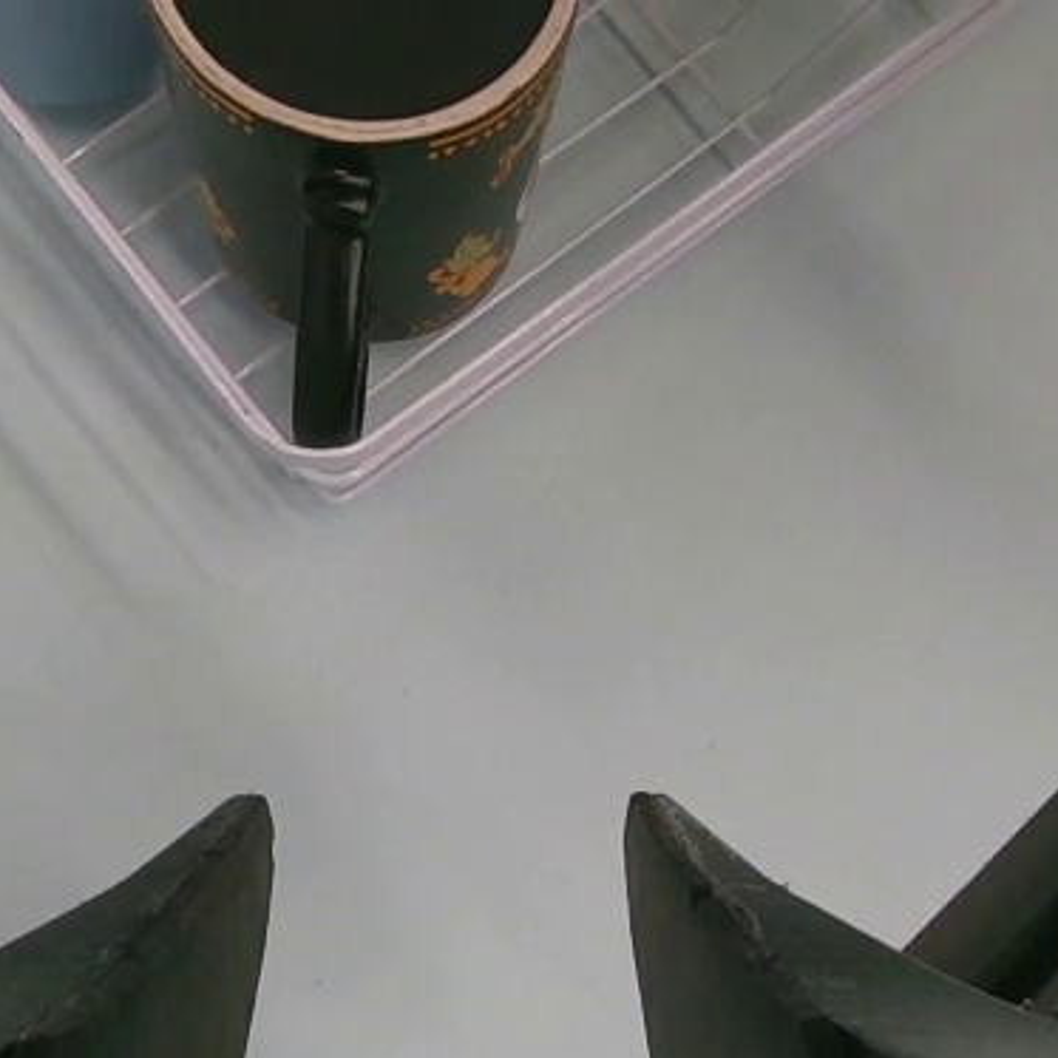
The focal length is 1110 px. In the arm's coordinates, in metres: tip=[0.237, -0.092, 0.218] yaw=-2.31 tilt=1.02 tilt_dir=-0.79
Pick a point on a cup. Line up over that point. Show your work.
Cup: pixel (364, 134)
Where the gripper would land: (401, 835)
Error right in the image ≈ -0.012 m
Error up in the image ≈ 0.154 m
Image right, in the arm's axes = (cos(yaw), sin(yaw)) = (cos(-2.31), sin(-2.31)) = (-0.674, -0.739)
Image up, in the arm's axes = (-sin(yaw), cos(yaw)) = (0.739, -0.674)
Move = error right × image right + error up × image up = -0.012 × (-0.674, -0.739) + 0.154 × (0.739, -0.674) = (0.122, -0.095) m
Goal = tip + move = (0.237, -0.092) + (0.122, -0.095) = (0.359, -0.187) m
Length of the move = √(0.122² + (-0.095)²) = 0.155 m
Lined up to begin with (within 0.02 m)? 0.155 ≥ 0.02, so no
